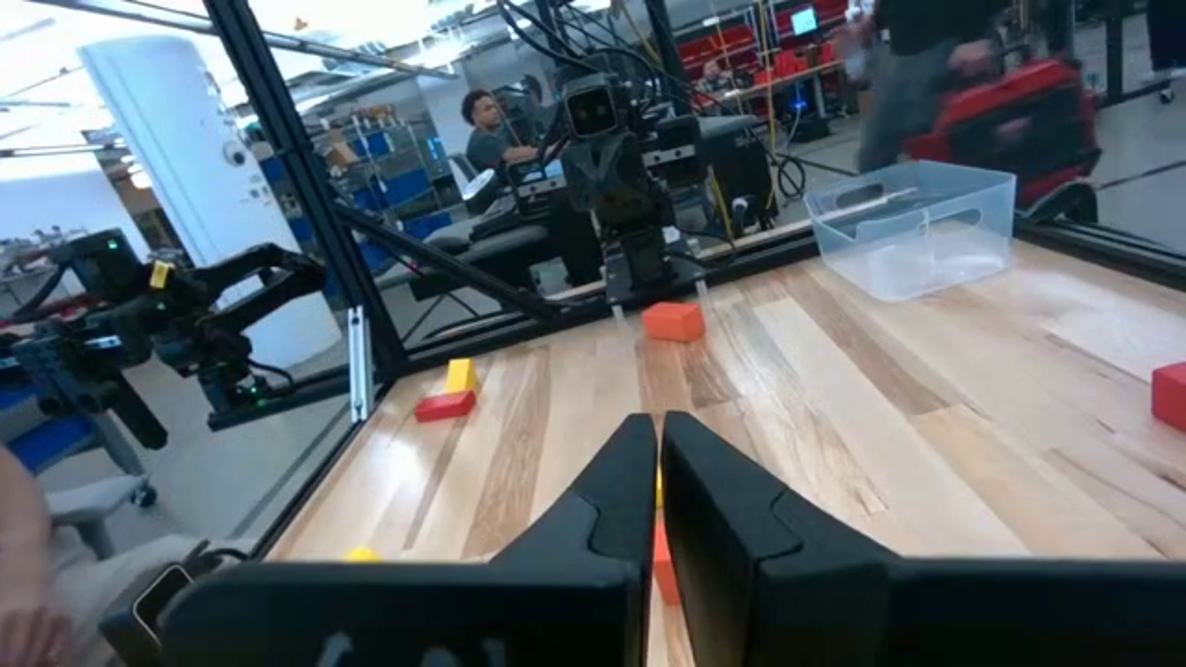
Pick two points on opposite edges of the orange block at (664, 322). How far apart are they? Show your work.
Physical span ~ 6.6 cm
Endpoints: (643, 322), (703, 322)
Apparent span = 703 - 643 = 60 px
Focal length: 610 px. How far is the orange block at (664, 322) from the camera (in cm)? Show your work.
Distance = focal length * physical span / apparent span = 610 * 6.6 / 60 = 67.1 cm
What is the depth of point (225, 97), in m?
3.909
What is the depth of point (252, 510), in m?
2.517
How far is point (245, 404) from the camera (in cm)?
82.3
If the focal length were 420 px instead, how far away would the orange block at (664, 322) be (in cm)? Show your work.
Distance = focal length * physical span / apparent span = 420 * 6.6 / 60 = 46.2 cm
